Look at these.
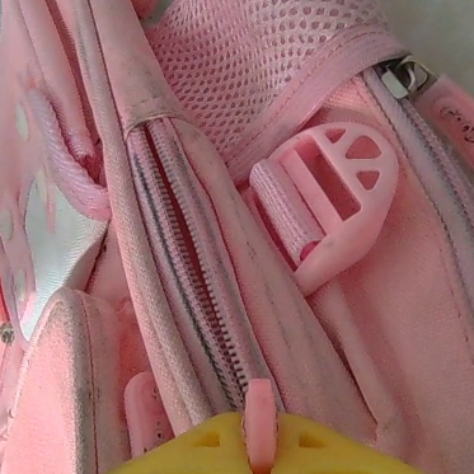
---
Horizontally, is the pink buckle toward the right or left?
right
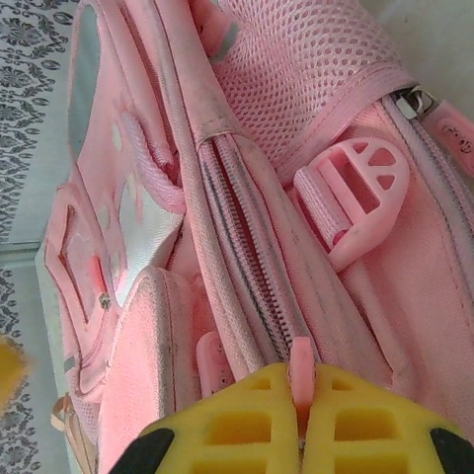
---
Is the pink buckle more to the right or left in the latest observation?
right
